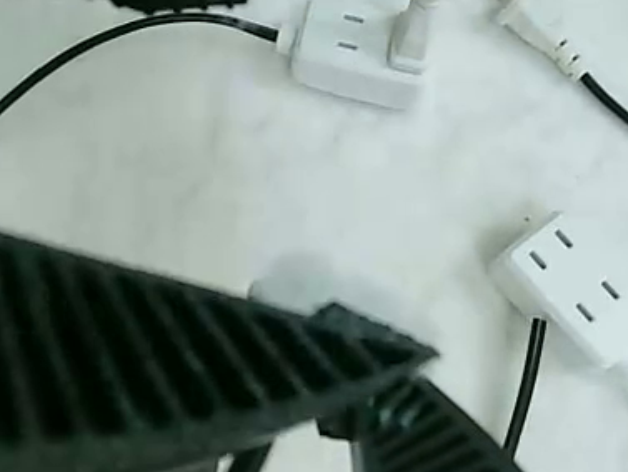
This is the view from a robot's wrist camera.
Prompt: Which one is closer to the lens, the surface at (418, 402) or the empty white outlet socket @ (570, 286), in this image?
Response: The surface at (418, 402).

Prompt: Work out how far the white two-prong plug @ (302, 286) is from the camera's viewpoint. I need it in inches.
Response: 10.3 in.

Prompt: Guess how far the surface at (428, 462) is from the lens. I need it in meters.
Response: 0.097 m.

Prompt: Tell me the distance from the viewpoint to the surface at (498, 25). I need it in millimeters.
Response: 310 mm.

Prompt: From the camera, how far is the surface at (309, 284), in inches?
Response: 10.4 in.

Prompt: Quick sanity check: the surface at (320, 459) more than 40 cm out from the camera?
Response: No.

